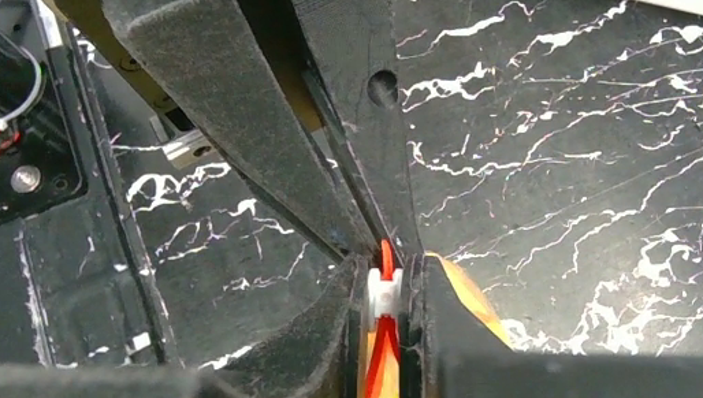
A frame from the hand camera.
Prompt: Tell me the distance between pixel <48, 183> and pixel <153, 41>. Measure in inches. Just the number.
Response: 14.8

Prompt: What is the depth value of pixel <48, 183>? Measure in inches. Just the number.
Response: 17.5

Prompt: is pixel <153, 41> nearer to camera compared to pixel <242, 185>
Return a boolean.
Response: true

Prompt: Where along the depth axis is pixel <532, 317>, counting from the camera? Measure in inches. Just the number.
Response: 15.4

